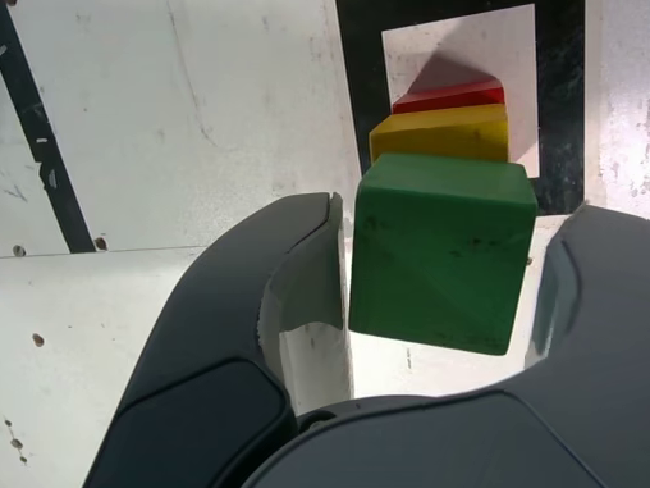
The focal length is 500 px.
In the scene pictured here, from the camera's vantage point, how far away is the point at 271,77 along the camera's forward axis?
233 mm

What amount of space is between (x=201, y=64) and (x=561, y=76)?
16.1 cm

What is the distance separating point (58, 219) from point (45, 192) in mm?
17

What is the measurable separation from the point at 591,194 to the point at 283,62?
0.489 ft

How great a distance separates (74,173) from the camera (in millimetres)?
285

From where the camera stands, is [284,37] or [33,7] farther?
[33,7]

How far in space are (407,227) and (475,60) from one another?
0.430ft

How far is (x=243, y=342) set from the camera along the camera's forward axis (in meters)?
0.077

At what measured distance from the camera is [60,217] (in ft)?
0.983

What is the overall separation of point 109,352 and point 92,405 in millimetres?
55

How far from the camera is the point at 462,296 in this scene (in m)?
0.108

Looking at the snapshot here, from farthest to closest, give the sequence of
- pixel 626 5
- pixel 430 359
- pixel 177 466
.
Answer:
pixel 430 359
pixel 626 5
pixel 177 466

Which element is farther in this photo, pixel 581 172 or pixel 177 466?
pixel 581 172

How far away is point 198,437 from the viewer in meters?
0.064

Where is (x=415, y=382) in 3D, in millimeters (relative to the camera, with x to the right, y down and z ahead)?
(50, 76, 273)

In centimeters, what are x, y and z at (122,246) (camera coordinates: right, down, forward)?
(-11.9, 0.2, 29.5)

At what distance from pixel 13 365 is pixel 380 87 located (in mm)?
329

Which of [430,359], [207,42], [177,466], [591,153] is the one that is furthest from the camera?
[430,359]

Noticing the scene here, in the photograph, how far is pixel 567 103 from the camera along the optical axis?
20.3cm

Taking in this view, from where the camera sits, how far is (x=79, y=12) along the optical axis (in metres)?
0.248

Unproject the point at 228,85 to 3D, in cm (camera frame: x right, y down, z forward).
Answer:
(-4.6, -7.6, 24.1)

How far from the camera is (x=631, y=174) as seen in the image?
0.206m

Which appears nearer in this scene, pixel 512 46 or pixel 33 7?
pixel 512 46
